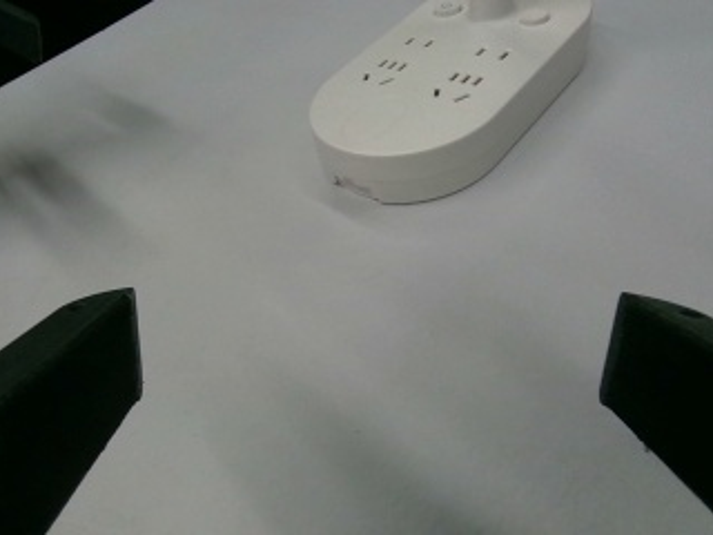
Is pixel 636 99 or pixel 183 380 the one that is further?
pixel 636 99

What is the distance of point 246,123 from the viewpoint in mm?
313

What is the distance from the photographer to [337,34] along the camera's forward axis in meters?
0.36

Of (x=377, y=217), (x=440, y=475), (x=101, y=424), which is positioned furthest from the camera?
(x=377, y=217)

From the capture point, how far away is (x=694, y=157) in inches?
8.48

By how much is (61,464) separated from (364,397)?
120 mm

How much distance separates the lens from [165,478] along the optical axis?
17.3 centimetres

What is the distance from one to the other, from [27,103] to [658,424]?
0.52m

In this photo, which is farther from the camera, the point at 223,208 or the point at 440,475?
the point at 223,208

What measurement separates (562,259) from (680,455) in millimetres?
126

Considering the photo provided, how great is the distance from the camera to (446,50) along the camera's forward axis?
25.6 centimetres

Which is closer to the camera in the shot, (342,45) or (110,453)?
(110,453)

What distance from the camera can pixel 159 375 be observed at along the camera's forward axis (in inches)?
7.95

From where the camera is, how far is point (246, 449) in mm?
173

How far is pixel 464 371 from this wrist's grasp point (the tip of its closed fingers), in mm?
79

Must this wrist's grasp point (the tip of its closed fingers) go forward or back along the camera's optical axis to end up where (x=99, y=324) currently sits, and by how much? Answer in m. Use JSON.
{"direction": "back", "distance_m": 0.034}

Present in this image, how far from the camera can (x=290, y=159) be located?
0.28 metres

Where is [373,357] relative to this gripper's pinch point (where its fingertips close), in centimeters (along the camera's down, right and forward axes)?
(2.6, 0.6, 7.4)

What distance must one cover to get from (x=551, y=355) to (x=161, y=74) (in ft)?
1.22

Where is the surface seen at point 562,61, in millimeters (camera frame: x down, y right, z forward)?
(-101, 100, 244)

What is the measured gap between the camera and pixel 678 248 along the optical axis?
189mm

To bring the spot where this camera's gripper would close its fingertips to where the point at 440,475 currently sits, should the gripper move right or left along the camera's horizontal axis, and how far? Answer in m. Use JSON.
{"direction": "right", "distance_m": 0.026}

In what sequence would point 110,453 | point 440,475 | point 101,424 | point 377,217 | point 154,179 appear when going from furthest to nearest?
point 154,179 > point 377,217 > point 110,453 > point 440,475 > point 101,424

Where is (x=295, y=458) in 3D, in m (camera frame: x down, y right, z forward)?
(0.067, -0.022, 0.168)

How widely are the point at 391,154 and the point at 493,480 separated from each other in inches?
5.19

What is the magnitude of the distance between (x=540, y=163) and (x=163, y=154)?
23.0 cm

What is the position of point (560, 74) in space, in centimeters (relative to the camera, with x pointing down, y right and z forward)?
(-9.6, 10.1, 24.8)
